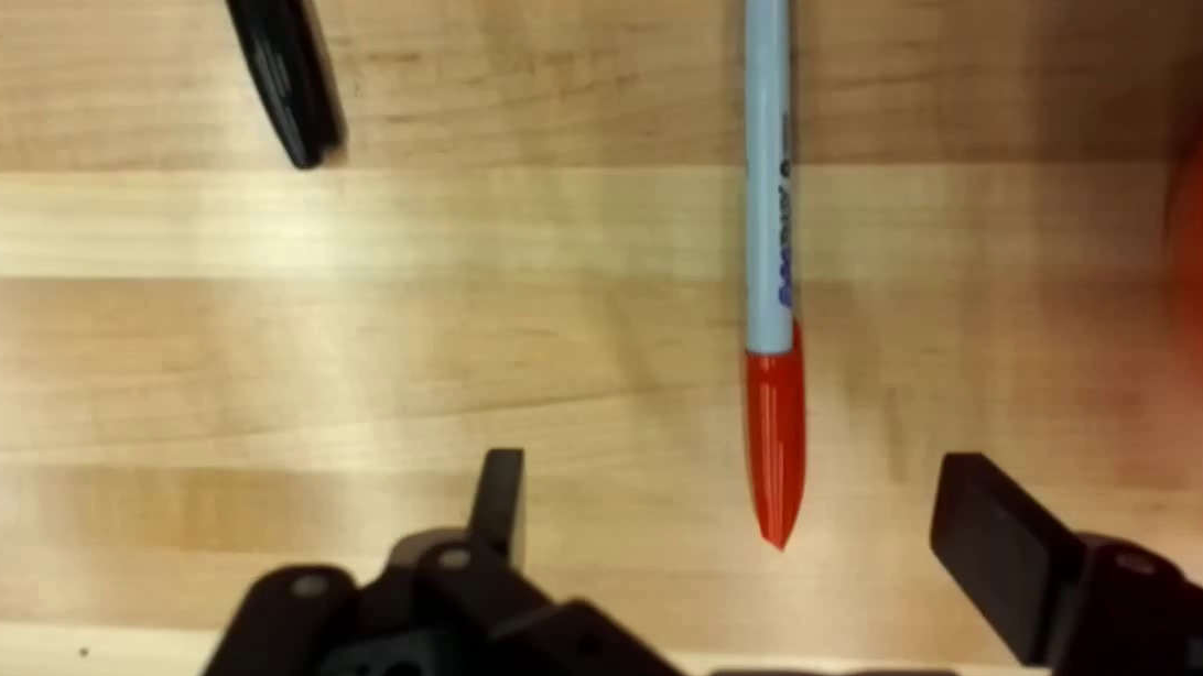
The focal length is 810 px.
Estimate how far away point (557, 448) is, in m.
0.211
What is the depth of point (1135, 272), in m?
0.184
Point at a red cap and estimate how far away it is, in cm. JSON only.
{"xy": [773, 370], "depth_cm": 19.1}
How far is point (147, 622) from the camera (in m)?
0.241
